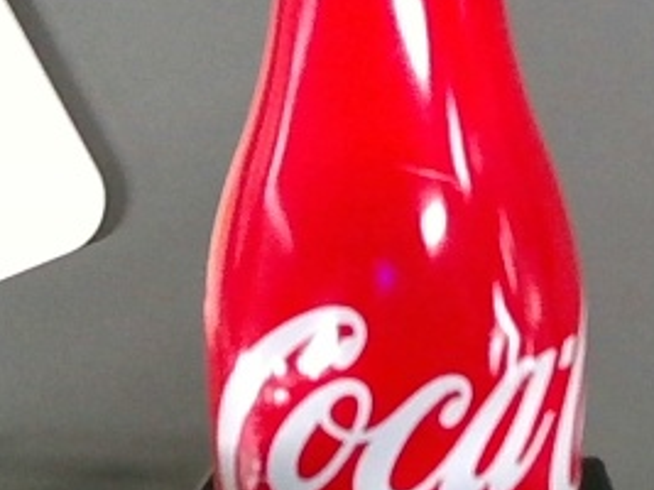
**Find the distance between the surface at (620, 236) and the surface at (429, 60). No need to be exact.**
~44 cm

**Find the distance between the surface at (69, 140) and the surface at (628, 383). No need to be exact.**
~34 cm

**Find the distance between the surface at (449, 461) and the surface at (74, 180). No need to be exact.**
~45 cm

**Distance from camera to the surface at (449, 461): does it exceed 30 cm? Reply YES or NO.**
NO

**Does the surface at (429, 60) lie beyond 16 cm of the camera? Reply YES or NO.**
NO

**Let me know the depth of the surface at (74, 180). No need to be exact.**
~53 cm

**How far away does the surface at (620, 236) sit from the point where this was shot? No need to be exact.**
~51 cm

